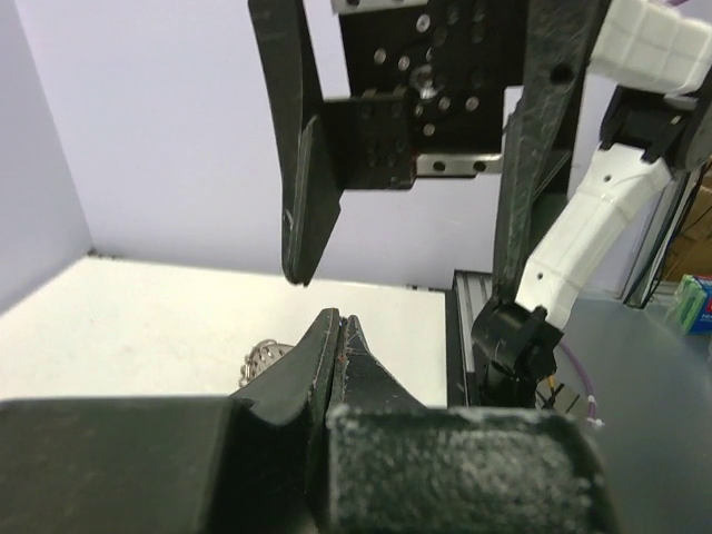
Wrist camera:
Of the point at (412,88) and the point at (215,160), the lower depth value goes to the point at (412,88).
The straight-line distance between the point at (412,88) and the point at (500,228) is 73 mm.
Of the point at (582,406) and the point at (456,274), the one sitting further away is the point at (456,274).
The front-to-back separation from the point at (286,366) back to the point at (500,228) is 61 mm.
